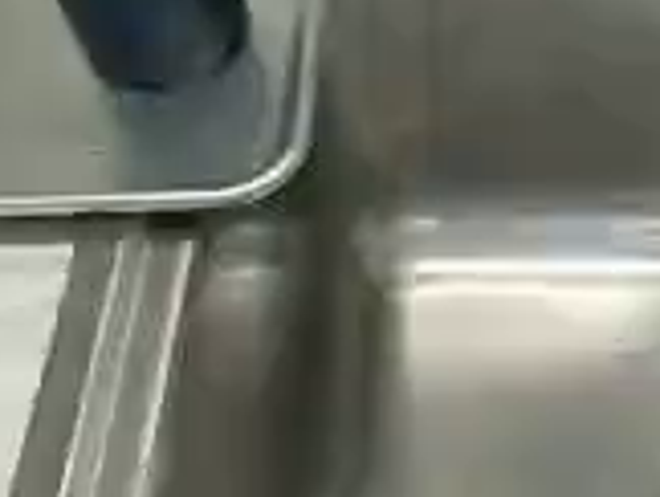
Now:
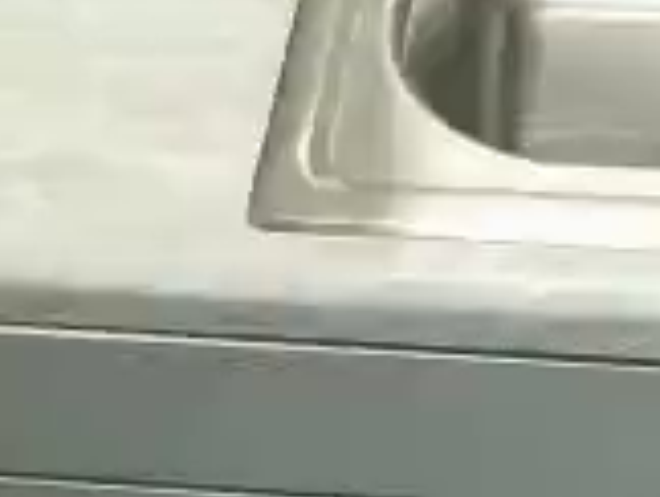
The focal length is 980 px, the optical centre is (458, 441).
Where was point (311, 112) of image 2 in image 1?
out of view
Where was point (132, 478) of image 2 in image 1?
out of view
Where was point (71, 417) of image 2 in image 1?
out of view
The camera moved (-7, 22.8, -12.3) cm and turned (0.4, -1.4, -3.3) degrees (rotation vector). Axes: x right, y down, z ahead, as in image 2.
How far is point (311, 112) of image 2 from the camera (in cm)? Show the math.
Match in image 1: out of view, so can't triangulate
Depth: about 41.2 cm
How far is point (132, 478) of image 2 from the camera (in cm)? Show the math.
Match in image 1: out of view, so can't triangulate
Depth: about 54.2 cm
